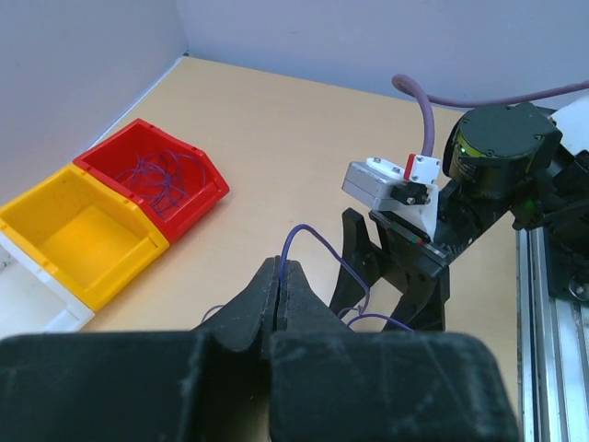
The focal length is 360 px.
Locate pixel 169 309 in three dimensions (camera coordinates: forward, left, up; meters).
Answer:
(0.453, 0.160, -0.105)

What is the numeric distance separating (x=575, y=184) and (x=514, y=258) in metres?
0.257

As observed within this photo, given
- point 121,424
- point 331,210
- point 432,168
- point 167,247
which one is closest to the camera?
point 121,424

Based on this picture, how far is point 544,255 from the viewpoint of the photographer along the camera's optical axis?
0.502 metres

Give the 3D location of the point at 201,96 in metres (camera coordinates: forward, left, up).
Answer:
(0.718, 0.192, 0.260)

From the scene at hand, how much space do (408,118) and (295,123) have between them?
0.215m

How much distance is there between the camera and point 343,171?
0.598 metres

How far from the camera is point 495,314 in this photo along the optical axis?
0.453 meters

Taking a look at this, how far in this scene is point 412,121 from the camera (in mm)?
679

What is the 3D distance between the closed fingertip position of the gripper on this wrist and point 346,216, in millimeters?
179

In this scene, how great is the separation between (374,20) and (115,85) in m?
0.483

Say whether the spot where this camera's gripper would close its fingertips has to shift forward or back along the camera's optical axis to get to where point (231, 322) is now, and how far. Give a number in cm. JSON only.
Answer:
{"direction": "back", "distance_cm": 6.8}

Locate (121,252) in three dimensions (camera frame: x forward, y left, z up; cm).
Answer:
(49.9, 24.4, -3.7)

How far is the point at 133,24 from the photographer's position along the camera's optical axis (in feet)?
2.133

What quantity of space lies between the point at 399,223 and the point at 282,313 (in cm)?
22.4

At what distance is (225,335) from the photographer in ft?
0.236

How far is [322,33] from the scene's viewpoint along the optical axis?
0.694 metres

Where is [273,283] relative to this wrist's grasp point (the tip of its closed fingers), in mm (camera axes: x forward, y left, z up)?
(-38, 1, -1)

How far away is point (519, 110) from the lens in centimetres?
27.4

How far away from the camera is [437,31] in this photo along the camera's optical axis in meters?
0.625

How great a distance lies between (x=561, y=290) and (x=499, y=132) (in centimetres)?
32.3

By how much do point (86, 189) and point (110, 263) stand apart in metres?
0.116

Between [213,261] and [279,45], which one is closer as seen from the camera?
[213,261]

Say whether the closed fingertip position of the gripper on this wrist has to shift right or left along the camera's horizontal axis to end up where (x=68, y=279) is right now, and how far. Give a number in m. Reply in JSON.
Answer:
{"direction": "left", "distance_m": 0.252}

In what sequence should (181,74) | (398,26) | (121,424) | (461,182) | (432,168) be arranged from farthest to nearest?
(181,74)
(398,26)
(461,182)
(432,168)
(121,424)

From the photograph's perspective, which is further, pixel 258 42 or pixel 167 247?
pixel 258 42

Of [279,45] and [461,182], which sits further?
[279,45]
